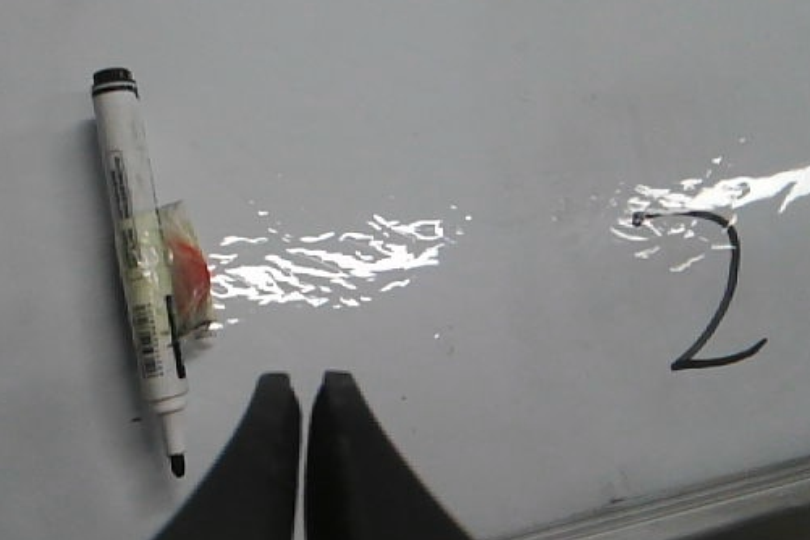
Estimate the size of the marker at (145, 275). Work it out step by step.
Real size ≈ 13.9 cm
Endpoints: (111, 68), (179, 476)
Size in the image = √((179 - 111)² + (476 - 68)²) = 414 px
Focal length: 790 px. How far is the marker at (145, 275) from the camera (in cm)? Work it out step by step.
Distance from the camera = focal length · real size / size in the image = 790 · 13.9 / 414 = 26.5 cm
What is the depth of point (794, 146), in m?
0.346
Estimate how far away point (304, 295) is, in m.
0.298
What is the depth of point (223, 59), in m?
0.301
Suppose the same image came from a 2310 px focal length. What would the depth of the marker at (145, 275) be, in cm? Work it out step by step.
Distance from the camera = focal length · real size / size in the image = 2310 · 13.9 / 414 = 77.6 cm
